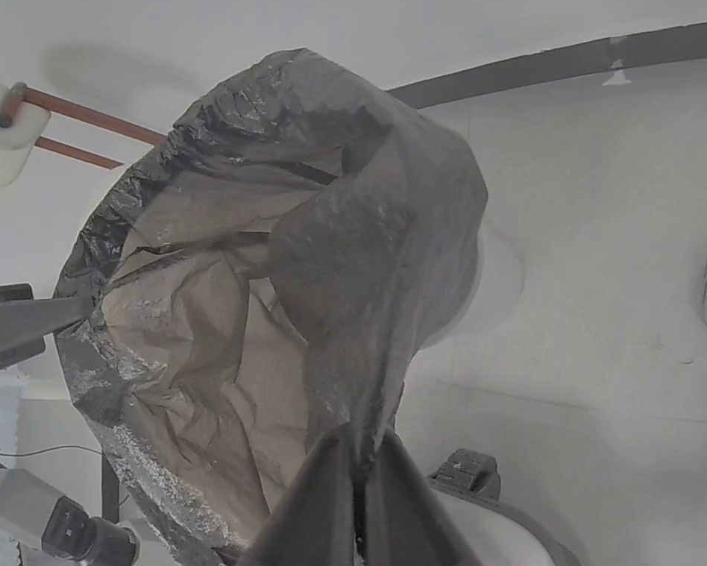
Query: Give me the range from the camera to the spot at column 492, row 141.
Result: 25.7 in.
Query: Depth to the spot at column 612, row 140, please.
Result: 20.3 in.
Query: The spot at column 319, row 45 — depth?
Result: 22.5 in.
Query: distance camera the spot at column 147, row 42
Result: 22.5 in.
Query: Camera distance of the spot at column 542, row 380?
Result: 22.1 in.
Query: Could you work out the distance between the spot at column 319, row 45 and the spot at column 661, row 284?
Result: 25.7 in.
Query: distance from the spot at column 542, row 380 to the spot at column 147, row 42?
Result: 35.3 in.
